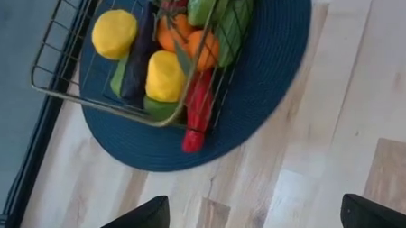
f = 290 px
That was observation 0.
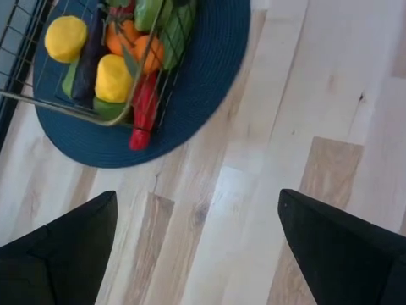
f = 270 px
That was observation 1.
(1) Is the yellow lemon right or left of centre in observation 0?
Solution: left
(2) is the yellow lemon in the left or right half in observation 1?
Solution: left
